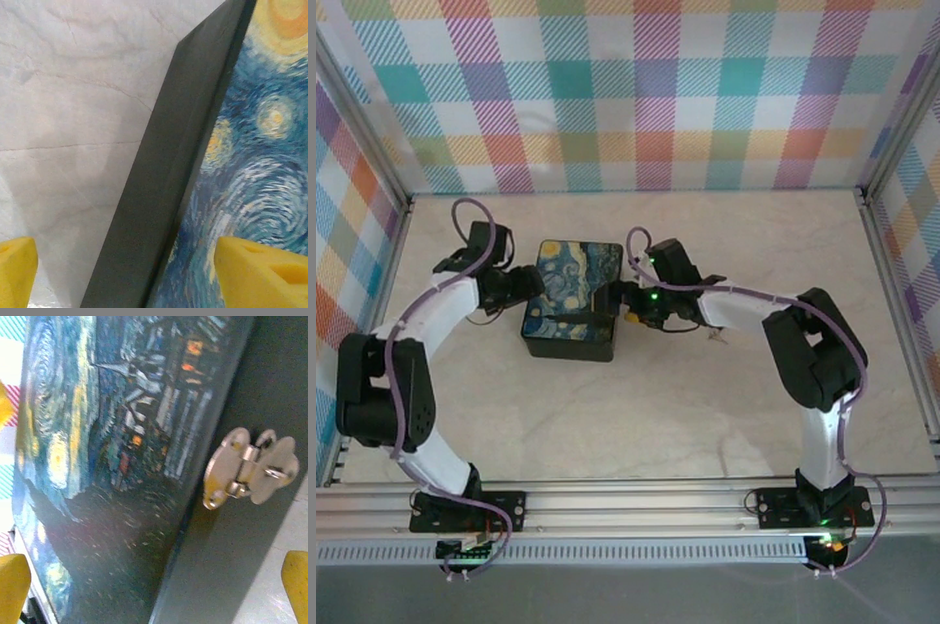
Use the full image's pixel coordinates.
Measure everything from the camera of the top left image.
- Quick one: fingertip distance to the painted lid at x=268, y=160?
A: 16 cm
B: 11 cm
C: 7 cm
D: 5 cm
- C
